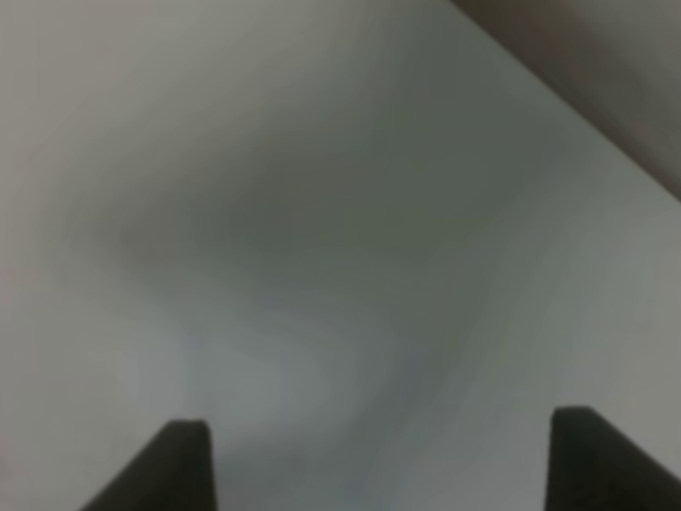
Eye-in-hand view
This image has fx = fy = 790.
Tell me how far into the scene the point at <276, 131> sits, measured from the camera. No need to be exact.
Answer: Somewhere near 23 cm.
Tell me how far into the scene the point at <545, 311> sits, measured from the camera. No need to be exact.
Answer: Somewhere near 28 cm.
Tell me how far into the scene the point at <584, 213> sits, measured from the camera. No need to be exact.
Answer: Somewhere near 29 cm.
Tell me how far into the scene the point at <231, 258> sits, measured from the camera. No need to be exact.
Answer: Somewhere near 23 cm.
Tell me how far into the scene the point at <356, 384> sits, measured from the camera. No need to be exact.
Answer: Somewhere near 25 cm.
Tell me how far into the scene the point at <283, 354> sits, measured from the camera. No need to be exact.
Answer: Somewhere near 24 cm.
